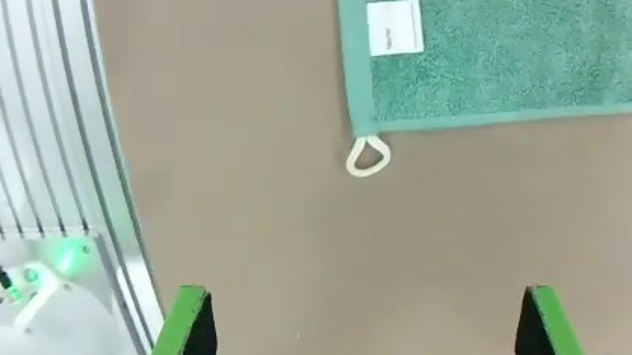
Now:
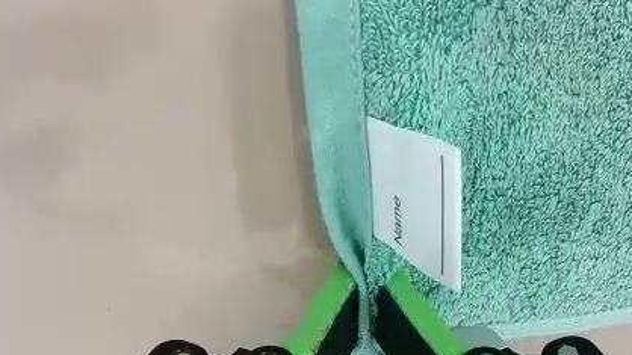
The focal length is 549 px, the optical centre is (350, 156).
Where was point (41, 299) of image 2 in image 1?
[194, 127]
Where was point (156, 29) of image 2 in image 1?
out of view
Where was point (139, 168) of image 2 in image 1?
[262, 46]
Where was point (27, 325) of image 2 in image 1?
[180, 147]
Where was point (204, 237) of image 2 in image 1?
[291, 79]
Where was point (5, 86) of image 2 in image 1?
[195, 10]
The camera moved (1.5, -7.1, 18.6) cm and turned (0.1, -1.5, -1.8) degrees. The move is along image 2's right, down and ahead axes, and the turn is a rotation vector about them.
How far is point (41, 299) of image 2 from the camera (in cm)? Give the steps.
In image 1: (194, 127)
Lens distortion: too large to triangulate
Estimated depth ~ 16.5 cm
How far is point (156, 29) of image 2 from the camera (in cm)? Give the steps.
In image 1: out of view, so can't triangulate
Estimated depth ~ 12.8 cm
